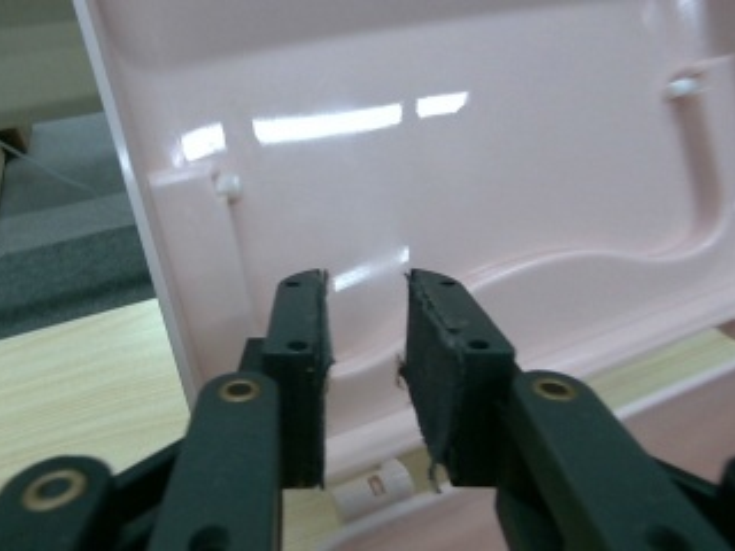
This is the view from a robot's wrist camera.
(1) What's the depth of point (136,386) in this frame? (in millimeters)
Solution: 291mm.
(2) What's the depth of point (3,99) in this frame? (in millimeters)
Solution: 1145mm.
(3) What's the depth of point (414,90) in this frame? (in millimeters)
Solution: 193mm.
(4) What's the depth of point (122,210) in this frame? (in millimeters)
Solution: 1478mm.
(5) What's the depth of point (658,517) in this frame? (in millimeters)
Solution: 51mm.
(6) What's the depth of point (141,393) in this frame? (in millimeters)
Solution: 288mm.
